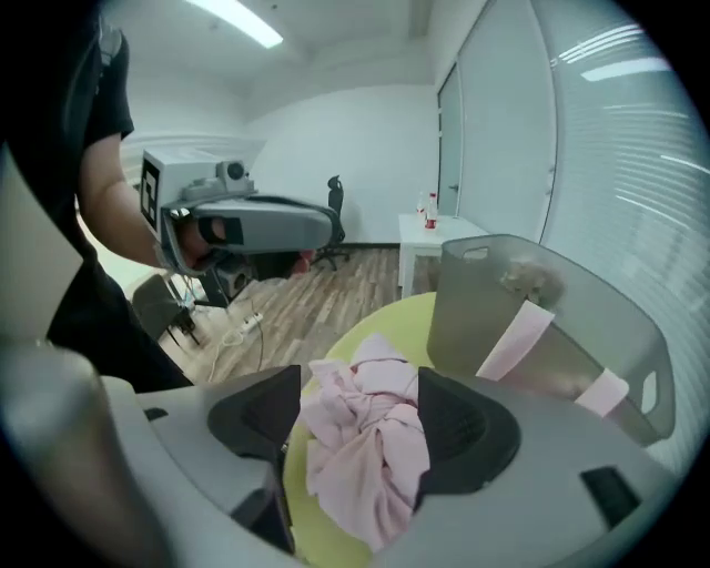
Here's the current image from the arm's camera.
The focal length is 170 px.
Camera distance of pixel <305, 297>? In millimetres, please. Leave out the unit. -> 1805
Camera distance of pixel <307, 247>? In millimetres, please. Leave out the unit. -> 115
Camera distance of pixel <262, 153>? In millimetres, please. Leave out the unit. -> 2195
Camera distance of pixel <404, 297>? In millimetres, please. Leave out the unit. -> 1059
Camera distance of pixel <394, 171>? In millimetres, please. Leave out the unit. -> 2151
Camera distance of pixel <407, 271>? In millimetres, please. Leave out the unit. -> 941
